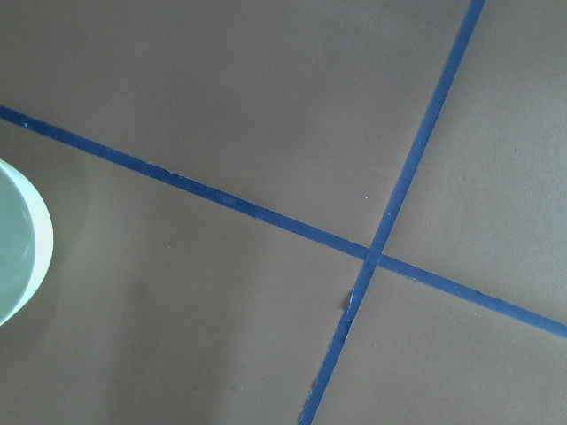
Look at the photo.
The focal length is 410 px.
From where this photo was taken, how far away is pixel (x=184, y=159)?
Options: 23.6 inches | 44.9 inches | 12.4 inches | 6.5 inches
Answer: 12.4 inches
how far away is pixel (x=282, y=383) from the camera in this shot
Options: 19.9 inches | 12.7 inches
Answer: 12.7 inches
Depth estimate for pixel (x=244, y=390), please.
Options: 24.9 inches | 48.6 inches | 12.7 inches
Answer: 12.7 inches
So how far is pixel (x=282, y=383) from pixel (x=421, y=189)?
Options: 7.3 inches | 3.9 inches | 2.1 inches | 13.8 inches
Answer: 7.3 inches
